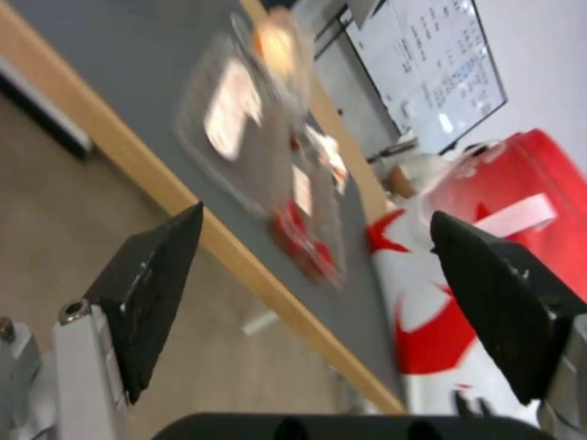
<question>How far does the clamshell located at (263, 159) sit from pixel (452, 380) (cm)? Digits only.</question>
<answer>31.8</answer>
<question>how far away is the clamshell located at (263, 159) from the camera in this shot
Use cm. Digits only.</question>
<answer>34.5</answer>
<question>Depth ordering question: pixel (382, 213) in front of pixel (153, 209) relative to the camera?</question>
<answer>Yes.</answer>
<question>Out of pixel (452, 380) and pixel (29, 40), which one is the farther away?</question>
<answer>pixel (452, 380)</answer>
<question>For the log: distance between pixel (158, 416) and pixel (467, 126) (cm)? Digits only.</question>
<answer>364.4</answer>
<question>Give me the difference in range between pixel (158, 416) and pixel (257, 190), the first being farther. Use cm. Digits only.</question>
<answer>59.0</answer>
